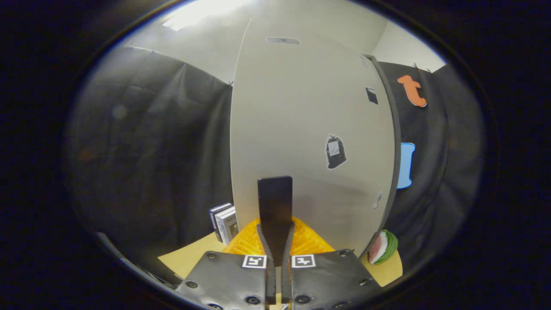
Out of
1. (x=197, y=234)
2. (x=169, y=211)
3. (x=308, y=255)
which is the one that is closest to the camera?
(x=308, y=255)

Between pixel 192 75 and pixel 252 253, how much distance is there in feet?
3.49

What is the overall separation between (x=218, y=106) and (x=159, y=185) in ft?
2.41

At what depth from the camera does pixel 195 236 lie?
701 mm

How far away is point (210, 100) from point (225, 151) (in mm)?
452

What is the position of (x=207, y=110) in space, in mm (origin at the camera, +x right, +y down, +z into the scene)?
(-493, -395, 823)

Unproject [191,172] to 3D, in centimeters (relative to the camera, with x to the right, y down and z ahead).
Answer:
(-54.5, 8.7, 75.4)

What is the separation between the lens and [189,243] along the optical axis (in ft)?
2.11

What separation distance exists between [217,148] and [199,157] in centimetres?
16.8

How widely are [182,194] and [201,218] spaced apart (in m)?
0.24

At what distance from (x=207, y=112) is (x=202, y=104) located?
0.08 meters

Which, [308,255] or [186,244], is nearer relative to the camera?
[308,255]

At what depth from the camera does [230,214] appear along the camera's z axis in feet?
2.10

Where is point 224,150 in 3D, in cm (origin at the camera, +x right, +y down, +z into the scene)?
(-40.4, -8.2, 97.9)

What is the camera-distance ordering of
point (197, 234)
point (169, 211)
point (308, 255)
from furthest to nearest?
point (197, 234) → point (169, 211) → point (308, 255)

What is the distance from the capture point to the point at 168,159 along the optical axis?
0.61 m

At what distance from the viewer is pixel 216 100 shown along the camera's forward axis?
2.871 ft

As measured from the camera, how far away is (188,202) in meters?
0.72

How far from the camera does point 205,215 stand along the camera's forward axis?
0.81 metres

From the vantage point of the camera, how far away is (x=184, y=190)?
70.0 centimetres

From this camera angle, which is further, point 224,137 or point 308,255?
point 224,137

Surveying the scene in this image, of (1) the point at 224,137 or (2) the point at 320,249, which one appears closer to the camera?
(2) the point at 320,249

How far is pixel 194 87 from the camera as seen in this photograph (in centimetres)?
68.1
